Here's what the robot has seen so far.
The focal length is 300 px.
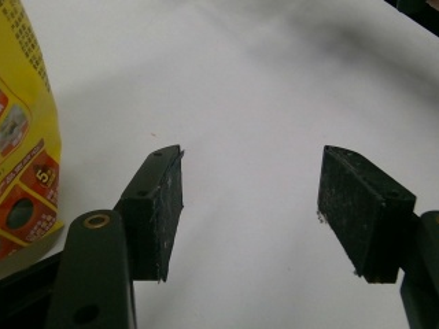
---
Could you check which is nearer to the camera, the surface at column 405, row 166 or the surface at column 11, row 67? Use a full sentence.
Weighing the surface at column 405, row 166 against the surface at column 11, row 67 for camera distance, the nearer is the surface at column 11, row 67.
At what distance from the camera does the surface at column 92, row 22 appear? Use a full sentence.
Looking through the camera, the surface at column 92, row 22 is about 0.218 meters away.
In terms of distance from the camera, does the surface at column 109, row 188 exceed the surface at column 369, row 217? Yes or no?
yes
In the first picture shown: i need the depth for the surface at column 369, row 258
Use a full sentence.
The surface at column 369, row 258 lies at roughly 0.076 meters from the camera.
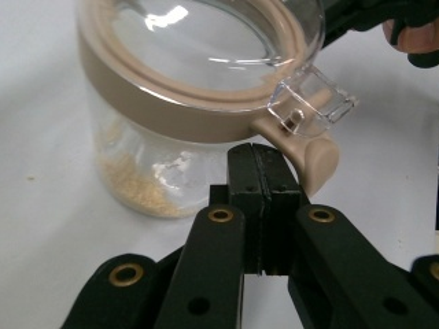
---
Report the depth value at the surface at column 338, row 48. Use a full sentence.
From where the picture was taken, the surface at column 338, row 48 is about 0.290 meters away.
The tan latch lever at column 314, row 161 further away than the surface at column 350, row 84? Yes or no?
no
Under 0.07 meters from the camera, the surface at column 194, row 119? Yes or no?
no
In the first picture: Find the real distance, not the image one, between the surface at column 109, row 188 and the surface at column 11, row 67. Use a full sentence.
The surface at column 109, row 188 and the surface at column 11, row 67 are 0.081 meters apart.
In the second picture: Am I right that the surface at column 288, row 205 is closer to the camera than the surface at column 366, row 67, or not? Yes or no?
yes
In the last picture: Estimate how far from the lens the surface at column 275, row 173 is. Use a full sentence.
From where the picture was taken, the surface at column 275, row 173 is about 0.089 meters away.
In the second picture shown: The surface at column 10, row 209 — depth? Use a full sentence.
The surface at column 10, row 209 lies at roughly 0.140 meters from the camera.
